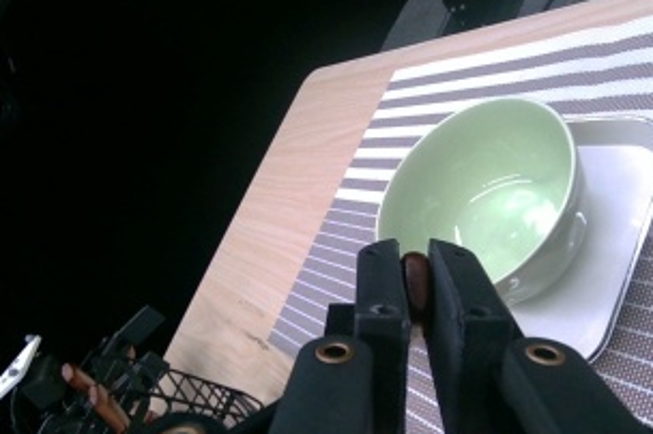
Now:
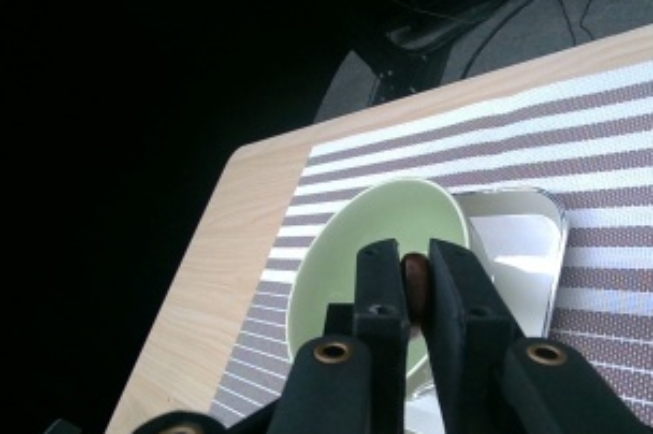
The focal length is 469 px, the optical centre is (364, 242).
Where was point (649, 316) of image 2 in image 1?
out of view
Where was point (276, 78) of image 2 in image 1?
[343, 5]
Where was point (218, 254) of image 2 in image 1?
[291, 172]
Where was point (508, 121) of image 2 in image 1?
[613, 50]
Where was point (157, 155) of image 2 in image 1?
[223, 77]
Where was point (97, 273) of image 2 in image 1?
[163, 188]
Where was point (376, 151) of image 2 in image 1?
[464, 77]
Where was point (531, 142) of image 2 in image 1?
[638, 73]
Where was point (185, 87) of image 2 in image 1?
[254, 8]
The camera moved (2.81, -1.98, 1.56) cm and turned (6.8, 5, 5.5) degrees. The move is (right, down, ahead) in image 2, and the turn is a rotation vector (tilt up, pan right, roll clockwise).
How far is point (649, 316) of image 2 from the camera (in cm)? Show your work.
In image 1: out of view, so can't triangulate
Depth ≈ 20.7 cm
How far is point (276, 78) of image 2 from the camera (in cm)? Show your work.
In image 1: (343, 5)
Lens distortion: small
Corrected for the turn = (343, 5) rotated by (-6.8, -5, -5.5) degrees = (285, 74)
Disparity in x = 285 - 276 = 9 px, too small to triangulate
Depth ≈ 147.2 cm
